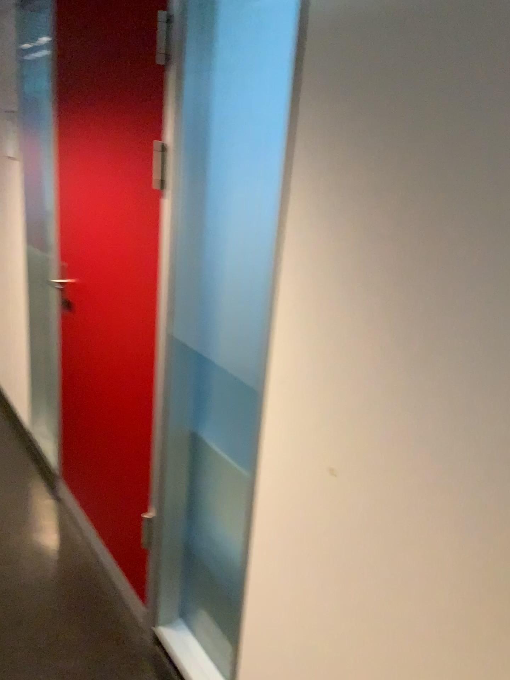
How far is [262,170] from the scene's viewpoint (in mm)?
1155

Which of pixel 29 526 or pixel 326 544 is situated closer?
pixel 326 544

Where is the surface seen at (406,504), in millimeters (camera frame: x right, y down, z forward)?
(254, 286, 940)

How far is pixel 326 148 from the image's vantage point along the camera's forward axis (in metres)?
0.99

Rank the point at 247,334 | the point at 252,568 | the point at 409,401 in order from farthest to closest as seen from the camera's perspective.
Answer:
1. the point at 247,334
2. the point at 252,568
3. the point at 409,401

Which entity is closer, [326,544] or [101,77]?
[326,544]

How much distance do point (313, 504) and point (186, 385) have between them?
63 cm

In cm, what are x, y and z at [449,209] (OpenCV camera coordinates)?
(28, -18, 82)

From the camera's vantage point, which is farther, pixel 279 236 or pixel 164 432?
pixel 164 432

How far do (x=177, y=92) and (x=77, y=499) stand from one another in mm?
1742

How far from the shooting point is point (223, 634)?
1.63 m

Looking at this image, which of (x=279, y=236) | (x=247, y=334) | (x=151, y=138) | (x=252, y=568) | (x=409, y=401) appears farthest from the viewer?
(x=151, y=138)

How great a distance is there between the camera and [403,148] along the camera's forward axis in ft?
2.84

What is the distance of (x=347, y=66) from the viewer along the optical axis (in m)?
0.93

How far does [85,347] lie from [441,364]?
5.21 ft

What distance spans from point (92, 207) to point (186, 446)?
2.88 feet

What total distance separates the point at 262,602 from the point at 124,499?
847 millimetres

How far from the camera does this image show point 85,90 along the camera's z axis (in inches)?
75.6

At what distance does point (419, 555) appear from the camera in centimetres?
93

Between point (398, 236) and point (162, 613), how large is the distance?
5.23ft

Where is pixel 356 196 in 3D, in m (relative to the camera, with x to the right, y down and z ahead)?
(0.17, -0.23, 0.96)

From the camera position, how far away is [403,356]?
0.90 metres

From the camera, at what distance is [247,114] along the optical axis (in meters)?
1.30
